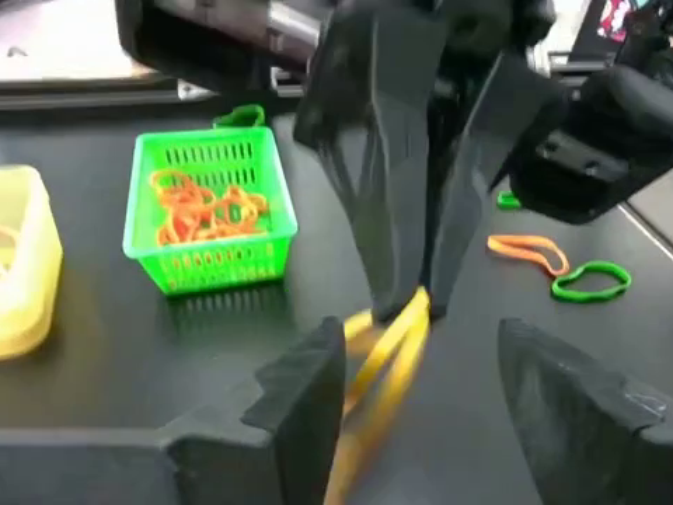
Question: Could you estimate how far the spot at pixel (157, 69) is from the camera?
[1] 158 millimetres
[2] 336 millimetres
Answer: 1

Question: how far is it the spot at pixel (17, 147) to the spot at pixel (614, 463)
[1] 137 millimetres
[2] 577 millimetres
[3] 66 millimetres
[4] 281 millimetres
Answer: 2

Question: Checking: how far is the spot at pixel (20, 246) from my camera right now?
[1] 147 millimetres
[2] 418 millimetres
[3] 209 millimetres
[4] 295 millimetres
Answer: 4

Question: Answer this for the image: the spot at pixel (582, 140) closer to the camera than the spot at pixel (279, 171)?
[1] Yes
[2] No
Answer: 1

